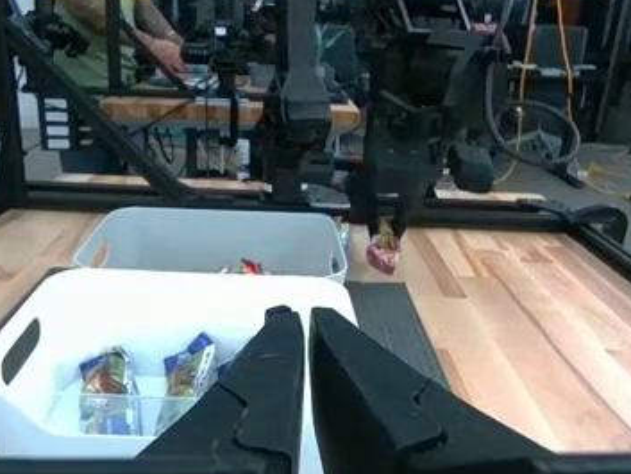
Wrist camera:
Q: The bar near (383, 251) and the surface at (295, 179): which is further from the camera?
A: The surface at (295, 179).
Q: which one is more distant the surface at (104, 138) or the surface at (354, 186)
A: The surface at (104, 138).
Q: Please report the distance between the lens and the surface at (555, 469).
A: Roughly 3.8cm.
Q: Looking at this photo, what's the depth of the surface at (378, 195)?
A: Roughly 56.8cm.
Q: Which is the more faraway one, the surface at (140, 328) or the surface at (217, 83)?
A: The surface at (217, 83).
